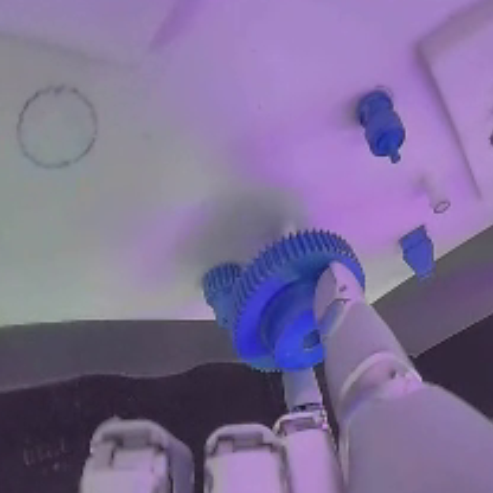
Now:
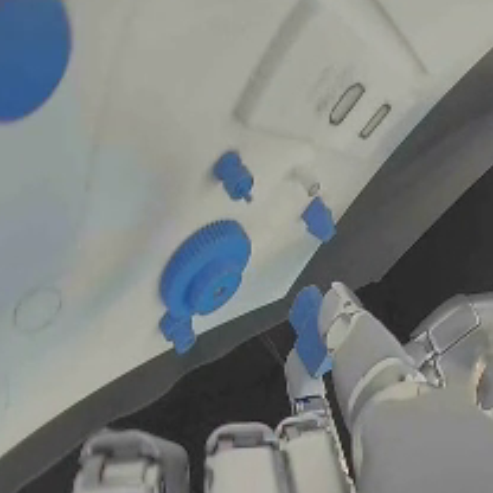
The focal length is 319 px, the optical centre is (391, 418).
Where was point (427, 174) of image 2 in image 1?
out of view
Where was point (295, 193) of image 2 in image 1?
[413, 204]
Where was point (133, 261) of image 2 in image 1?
[214, 160]
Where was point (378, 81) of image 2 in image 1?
out of view
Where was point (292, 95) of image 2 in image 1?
[482, 72]
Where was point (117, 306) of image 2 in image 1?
[167, 214]
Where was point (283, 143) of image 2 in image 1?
[434, 130]
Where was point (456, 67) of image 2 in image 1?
out of view
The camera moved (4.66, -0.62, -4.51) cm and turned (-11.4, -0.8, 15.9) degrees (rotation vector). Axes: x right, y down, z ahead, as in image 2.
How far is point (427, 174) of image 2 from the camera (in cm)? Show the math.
In image 1: out of view, so can't triangulate
Depth by eye ≈ 34.8 cm
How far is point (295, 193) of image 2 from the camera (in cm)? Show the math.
In image 1: (413, 204)
Lens distortion: too large to triangulate
Depth by eye ≈ 19.0 cm
